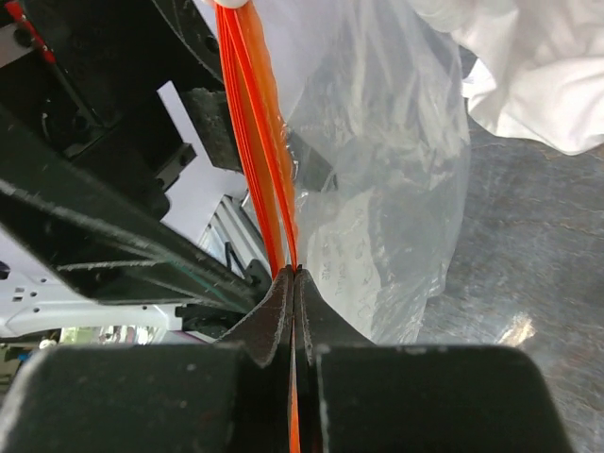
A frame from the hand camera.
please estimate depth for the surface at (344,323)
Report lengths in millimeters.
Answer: 90 mm
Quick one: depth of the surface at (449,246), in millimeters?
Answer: 371 mm
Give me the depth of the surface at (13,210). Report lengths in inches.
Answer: 5.0 in
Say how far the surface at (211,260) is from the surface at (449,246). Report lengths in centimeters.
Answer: 30.1 cm
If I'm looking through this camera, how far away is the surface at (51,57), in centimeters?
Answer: 13.4 cm
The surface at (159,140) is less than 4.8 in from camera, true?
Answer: No
